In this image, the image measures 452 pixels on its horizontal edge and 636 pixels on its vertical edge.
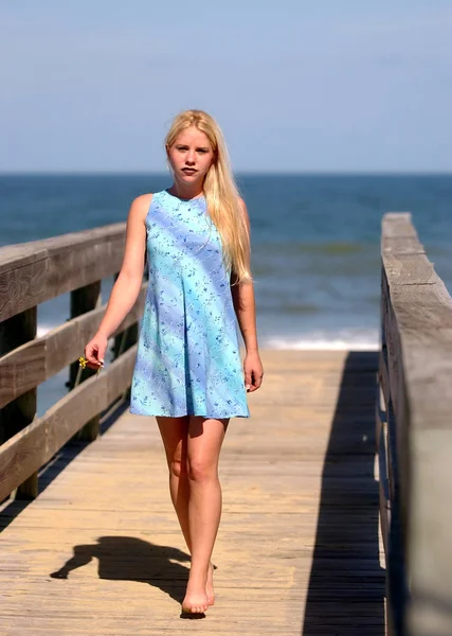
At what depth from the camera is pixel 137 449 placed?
1182cm

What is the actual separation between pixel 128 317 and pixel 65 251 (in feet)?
9.69

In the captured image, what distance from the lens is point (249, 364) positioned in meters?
7.48

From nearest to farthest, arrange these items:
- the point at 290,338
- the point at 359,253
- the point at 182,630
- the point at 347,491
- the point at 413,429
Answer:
the point at 413,429, the point at 182,630, the point at 347,491, the point at 290,338, the point at 359,253

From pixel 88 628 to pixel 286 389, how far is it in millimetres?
8155

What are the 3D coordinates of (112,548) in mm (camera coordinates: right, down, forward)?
(-406, 825, 8562)

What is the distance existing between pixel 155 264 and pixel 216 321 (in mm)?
259

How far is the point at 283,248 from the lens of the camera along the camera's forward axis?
65.6 metres

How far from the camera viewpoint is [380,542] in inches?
344

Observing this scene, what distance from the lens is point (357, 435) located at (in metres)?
12.5

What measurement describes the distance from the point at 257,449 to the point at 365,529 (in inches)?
111

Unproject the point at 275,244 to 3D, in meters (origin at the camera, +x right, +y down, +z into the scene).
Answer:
(1.49, -2.21, 71.69)

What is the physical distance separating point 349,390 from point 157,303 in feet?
25.4

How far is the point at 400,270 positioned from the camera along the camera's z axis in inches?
304

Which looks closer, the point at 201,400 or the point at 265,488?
the point at 201,400

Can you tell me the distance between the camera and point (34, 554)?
328 inches

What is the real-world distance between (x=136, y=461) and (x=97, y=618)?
423cm

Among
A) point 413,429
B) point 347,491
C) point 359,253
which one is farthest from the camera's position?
point 359,253

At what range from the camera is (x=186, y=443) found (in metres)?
7.37

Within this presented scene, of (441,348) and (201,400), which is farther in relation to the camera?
(201,400)

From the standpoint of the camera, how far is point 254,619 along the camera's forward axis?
23.3 ft

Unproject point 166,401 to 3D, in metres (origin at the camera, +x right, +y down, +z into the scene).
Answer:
(-0.18, 0.25, 7.21)

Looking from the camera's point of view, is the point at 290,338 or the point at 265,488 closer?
the point at 265,488
